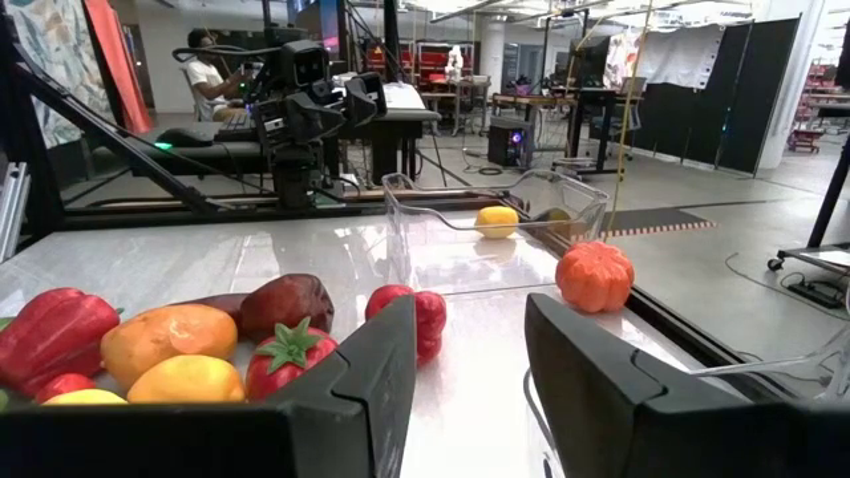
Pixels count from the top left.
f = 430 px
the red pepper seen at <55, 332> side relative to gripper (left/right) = left
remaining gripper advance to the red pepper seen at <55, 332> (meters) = 0.17
